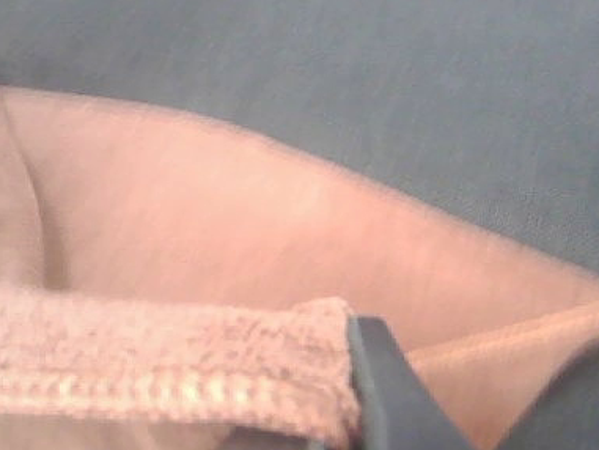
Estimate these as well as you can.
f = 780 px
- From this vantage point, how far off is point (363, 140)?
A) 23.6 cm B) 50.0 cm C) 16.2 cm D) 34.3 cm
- D)
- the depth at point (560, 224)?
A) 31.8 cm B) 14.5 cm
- A)
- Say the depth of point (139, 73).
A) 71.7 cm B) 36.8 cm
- B)
